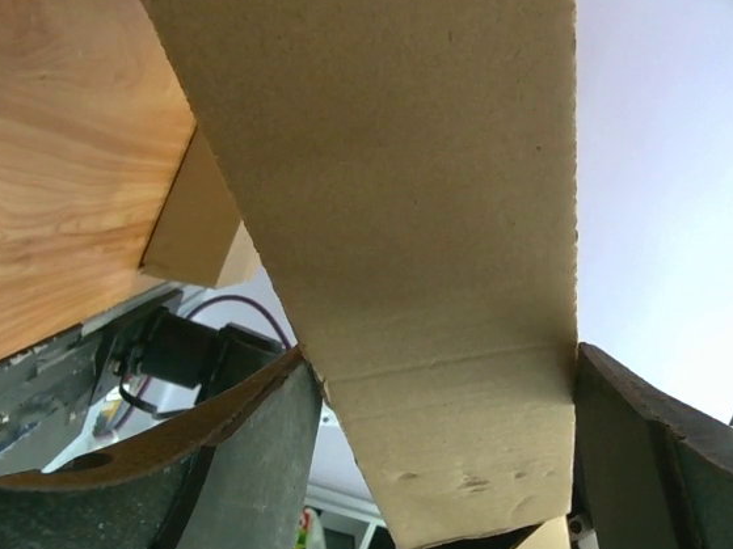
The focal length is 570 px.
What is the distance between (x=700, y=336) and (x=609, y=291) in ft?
0.61

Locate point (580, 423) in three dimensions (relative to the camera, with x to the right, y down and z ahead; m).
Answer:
(0.051, 0.036, 0.130)

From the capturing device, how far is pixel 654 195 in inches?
34.79

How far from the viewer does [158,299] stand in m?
0.58

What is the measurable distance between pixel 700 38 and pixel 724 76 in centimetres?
7.3

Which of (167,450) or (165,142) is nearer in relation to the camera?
(167,450)

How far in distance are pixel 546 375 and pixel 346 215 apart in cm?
6.3

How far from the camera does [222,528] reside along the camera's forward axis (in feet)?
0.28

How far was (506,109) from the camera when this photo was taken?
0.09m

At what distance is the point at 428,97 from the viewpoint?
0.286 feet

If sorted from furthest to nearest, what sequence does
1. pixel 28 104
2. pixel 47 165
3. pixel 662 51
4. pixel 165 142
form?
pixel 662 51 > pixel 165 142 > pixel 47 165 > pixel 28 104

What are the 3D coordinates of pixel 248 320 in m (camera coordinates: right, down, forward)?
(-0.174, 0.070, 0.892)

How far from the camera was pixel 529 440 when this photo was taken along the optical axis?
0.479ft

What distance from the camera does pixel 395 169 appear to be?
95 mm

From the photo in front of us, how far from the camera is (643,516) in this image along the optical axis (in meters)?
0.09

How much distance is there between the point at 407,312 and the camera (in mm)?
116

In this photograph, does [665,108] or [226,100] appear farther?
[665,108]

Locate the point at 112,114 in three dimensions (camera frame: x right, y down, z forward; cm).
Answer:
(-13.7, -8.7, 33.3)

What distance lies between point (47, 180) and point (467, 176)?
0.862 ft

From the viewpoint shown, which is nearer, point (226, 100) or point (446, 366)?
point (226, 100)

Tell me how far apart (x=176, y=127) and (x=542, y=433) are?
39.0 cm

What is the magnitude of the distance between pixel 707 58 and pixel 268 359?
83.2 cm

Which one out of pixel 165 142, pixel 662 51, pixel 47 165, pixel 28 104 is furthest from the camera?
pixel 662 51
